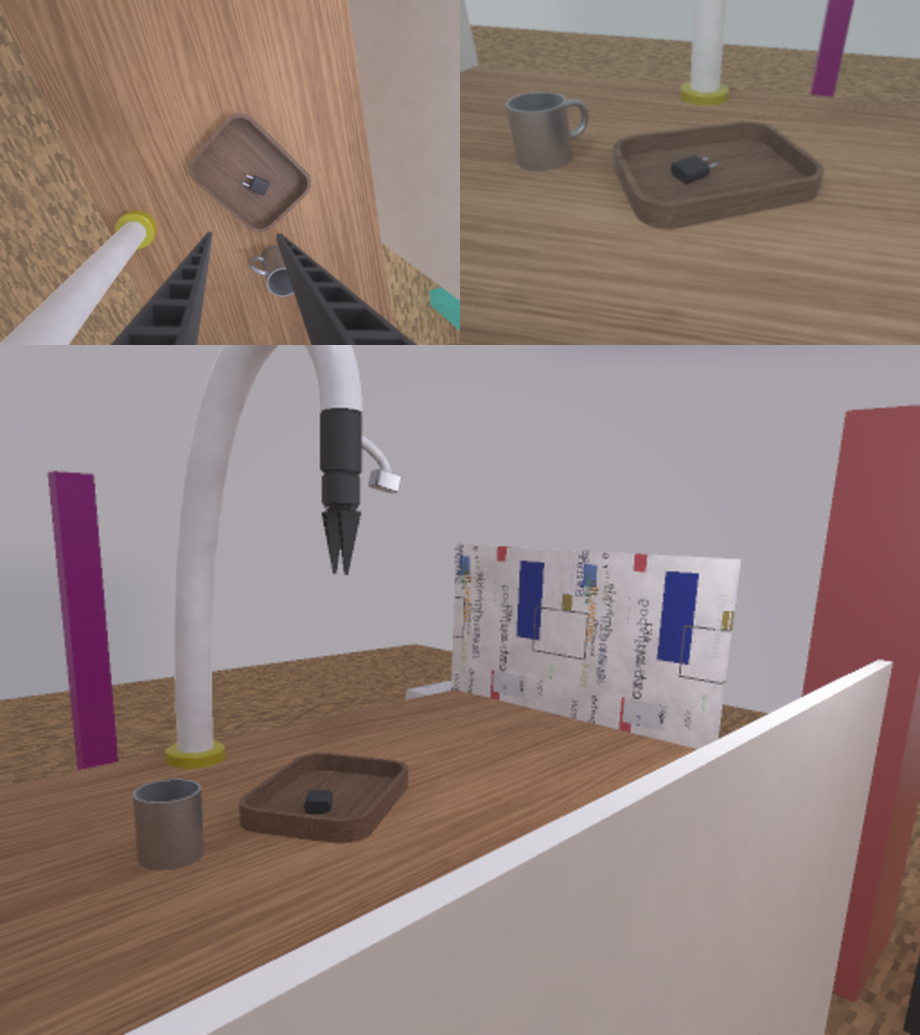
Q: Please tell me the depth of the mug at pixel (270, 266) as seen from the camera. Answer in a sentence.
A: It's roughly 0.421 metres from the lens.
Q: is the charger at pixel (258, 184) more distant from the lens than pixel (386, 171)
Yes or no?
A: no
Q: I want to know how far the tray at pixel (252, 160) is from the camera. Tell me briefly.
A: Close to 0.429 metres.
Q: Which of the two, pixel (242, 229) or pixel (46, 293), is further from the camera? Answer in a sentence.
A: Pixel (46, 293) is deeper.
